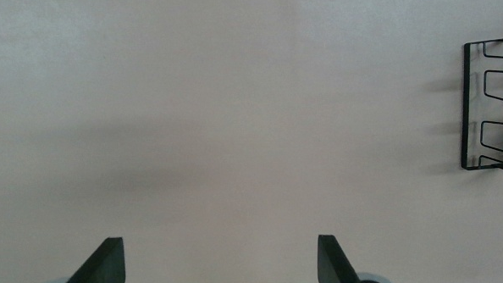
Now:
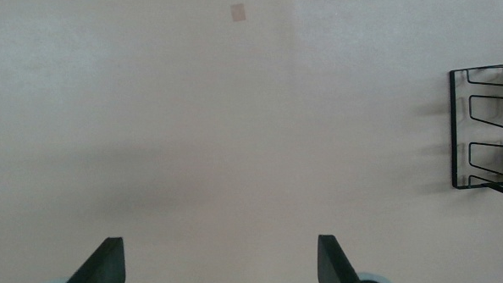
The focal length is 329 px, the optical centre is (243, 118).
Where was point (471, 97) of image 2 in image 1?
[486, 72]
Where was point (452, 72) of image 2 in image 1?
[467, 45]
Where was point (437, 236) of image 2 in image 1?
[442, 218]
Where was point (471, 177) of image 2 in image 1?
[481, 157]
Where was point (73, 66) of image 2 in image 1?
[54, 38]
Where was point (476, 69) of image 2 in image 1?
[493, 42]
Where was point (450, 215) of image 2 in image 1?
[457, 197]
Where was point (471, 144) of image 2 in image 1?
[483, 123]
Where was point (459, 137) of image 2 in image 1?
[471, 115]
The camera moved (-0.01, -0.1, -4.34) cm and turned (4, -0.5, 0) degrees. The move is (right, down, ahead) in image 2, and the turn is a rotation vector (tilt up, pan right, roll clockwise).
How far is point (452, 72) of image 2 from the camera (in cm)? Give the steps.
In image 1: (467, 45)
Lens distortion: small
Corrected for the turn = (467, 45) rotated by (-4, 0.5, 0) degrees = (468, 68)
Parallax in x = 468 − 452 = 16 px
Pixels from centre = 468 − 243 = 225 px
Depth = (focal length × move right − pixels from centre × move ahead) ÷ parallax = (329 × (-0.01) − 225 × (-4.34)) ÷ 16 = (-3.29 − (-976.5)) ÷ 16 = 973.21 ÷ 16 = 60.8 cm
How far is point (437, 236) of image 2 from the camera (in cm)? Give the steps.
In image 1: (442, 218)
Lens distortion: small
Corrected for the turn = (442, 218) rotated by (-4, 0.5, 0) degrees = (451, 244)
Parallax in x = 451 − 437 = 14 px
Pixels from centre = 451 − 243 = 208 px
Depth = (focal length × move right − pixels from centre × move ahead) ÷ parallax = (329 × (-0.01) − 208 × (-4.34)) ÷ 14 = (-3.29 − (-902.72)) ÷ 14 = 899.43 ÷ 14 = 64.2 cm
